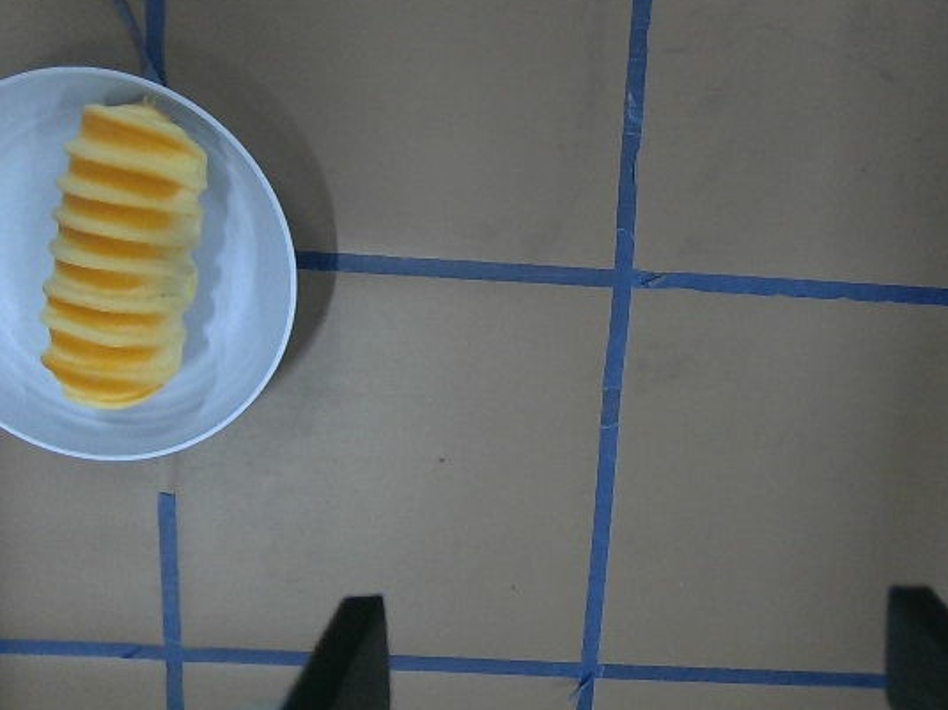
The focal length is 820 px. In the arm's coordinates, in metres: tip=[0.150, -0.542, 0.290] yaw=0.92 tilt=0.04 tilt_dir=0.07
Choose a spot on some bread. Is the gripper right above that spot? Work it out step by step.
Bread: at (119, 291)
Going straight down, the gripper lands at: (578, 341)
Error right in the picture ~ -0.221 m
Error up in the picture ~ 0.039 m
Picture right, in the arm's axes = (cos(yaw), sin(yaw)) = (cos(0.92), sin(0.92)) = (0.606, 0.796)
Picture up, in the arm's axes = (-sin(yaw), cos(yaw)) = (-0.796, 0.606)
Move = error right * picture right + error up * picture up = -0.221 * (0.606, 0.796) + 0.039 * (-0.796, 0.606) = (-0.165, -0.152) m
Target = tip + move = (0.150, -0.542) + (-0.165, -0.152) = (-0.015, -0.694) m
Distance to move = sqrt((-0.165)**2 + (-0.152)**2) = 0.224 m
Lined up (within 0.02 m)? 0.224 >= 0.02, so no
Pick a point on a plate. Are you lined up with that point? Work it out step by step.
Plate: at (241, 312)
Going straight down, the gripper lands at: (578, 341)
Error right in the picture ~ -0.179 m
Error up in the picture ~ 0.022 m
Picture right, in the arm's axes = (cos(yaw), sin(yaw)) = (cos(0.92), sin(0.92)) = (0.606, 0.796)
Picture up, in the arm's axes = (-sin(yaw), cos(yaw)) = (-0.796, 0.606)
Move = error right * picture right + error up * picture up = -0.179 * (0.606, 0.796) + 0.022 * (-0.796, 0.606) = (-0.126, -0.129) m
Target = tip + move = (0.150, -0.542) + (-0.126, -0.129) = (0.024, -0.671) m
Distance to move = sqrt((-0.126)**2 + (-0.129)**2) = 0.180 m
Lined up (within 0.02 m)? 0.180 >= 0.02, so no
